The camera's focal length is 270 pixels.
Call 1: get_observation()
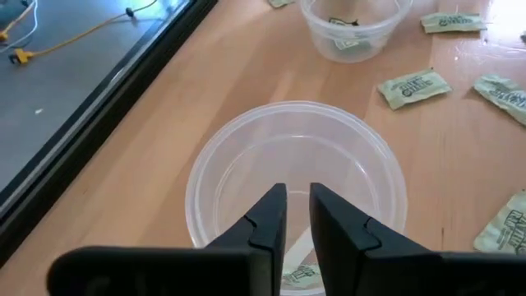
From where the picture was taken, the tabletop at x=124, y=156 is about 26cm away.
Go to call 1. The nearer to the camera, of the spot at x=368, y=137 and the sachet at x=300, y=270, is the spot at x=368, y=137.
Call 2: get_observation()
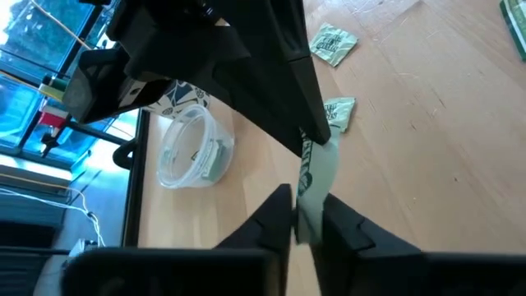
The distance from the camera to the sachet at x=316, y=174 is 10cm.
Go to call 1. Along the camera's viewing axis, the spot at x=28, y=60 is 189cm out.
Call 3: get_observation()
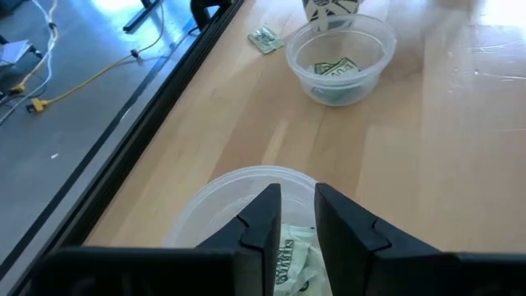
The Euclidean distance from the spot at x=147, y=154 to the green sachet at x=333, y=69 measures 24cm.
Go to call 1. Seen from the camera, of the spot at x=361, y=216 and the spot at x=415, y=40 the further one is the spot at x=415, y=40.
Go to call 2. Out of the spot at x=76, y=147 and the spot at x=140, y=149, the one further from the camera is the spot at x=76, y=147.
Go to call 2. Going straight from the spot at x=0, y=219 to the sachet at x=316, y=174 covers 437cm.
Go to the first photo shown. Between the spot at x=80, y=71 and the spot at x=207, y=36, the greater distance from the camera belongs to the spot at x=80, y=71.
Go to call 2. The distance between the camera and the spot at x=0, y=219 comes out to 307cm.
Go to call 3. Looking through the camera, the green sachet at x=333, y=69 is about 31cm away.
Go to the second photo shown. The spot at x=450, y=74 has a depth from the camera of 19cm.
